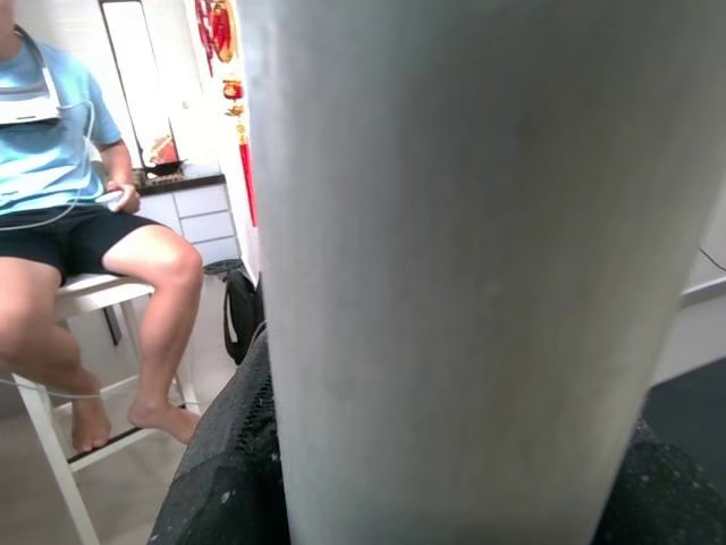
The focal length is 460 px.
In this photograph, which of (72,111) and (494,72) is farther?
(72,111)

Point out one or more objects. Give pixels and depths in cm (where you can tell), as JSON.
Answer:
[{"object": "white stool", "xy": [47, 429], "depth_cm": 93.5}, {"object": "person", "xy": [68, 203]}]

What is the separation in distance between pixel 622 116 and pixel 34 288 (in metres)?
1.073

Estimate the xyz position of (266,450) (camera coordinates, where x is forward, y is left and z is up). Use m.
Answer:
(0.062, 0.013, -0.025)

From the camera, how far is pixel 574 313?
0.159ft

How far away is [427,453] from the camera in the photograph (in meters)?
0.056

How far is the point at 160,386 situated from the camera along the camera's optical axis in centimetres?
105.2

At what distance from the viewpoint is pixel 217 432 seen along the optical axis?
0.204ft

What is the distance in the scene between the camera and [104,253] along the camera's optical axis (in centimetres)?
102.9

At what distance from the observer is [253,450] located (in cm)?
6.1

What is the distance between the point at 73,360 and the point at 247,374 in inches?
42.25

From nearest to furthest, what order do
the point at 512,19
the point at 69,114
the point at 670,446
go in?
the point at 512,19 → the point at 670,446 → the point at 69,114

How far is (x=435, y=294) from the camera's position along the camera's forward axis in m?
0.048

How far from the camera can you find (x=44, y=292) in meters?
0.911

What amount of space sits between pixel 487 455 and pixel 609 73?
0.043 m

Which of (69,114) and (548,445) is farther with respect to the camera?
(69,114)

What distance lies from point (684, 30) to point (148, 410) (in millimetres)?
1179

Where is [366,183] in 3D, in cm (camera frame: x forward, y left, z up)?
(4.6, -0.1, 0.8)
